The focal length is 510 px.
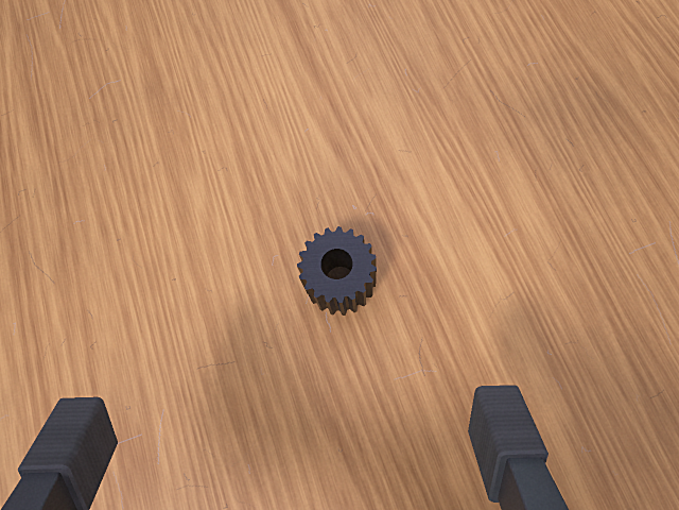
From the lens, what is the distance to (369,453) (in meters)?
0.16

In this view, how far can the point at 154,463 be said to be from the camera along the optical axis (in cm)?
16.5

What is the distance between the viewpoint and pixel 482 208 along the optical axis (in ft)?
0.61

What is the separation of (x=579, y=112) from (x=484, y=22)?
55 mm

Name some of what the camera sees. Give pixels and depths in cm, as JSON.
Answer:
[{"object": "gear", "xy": [332, 257], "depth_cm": 17.0}]

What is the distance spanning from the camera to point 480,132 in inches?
7.69

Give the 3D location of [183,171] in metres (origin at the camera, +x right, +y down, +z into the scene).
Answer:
(-0.061, -0.032, 0.197)

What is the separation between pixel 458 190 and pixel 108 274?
0.13m

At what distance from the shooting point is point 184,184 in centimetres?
19.6

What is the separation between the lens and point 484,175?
0.19m

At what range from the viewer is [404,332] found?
0.17 m

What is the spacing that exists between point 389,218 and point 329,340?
5.0cm

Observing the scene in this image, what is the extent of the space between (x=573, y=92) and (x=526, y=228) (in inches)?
2.40

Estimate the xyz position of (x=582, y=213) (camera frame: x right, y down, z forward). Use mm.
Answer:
(88, -15, 183)

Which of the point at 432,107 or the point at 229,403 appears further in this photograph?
the point at 432,107

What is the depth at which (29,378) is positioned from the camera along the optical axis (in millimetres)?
176

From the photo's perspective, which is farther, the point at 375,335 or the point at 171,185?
the point at 171,185

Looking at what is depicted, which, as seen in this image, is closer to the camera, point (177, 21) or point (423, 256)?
point (423, 256)
